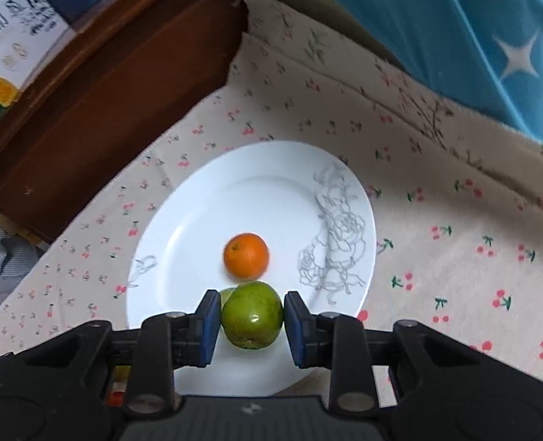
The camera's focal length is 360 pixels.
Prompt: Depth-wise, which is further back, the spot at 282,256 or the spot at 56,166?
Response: The spot at 56,166

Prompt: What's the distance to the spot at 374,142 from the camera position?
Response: Approx. 9.8 inches

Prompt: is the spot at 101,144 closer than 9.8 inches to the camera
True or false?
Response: False

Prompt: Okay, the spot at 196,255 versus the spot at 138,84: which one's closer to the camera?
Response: The spot at 196,255

